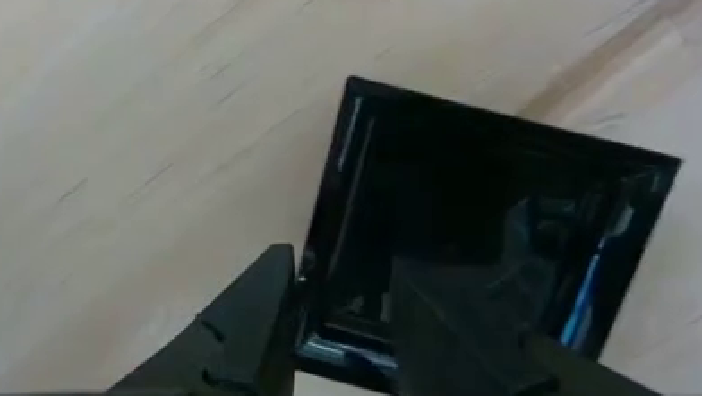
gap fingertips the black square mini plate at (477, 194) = 1.2 in.
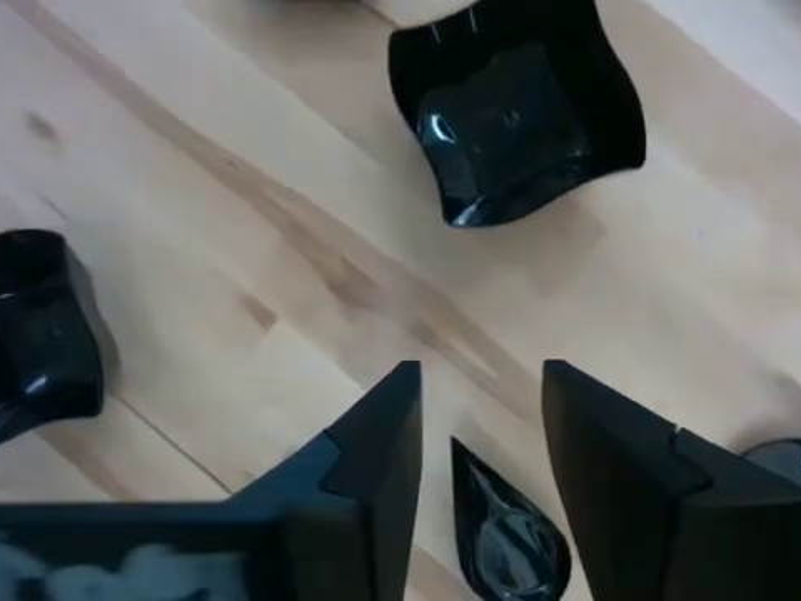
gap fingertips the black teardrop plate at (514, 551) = 6.7 in.
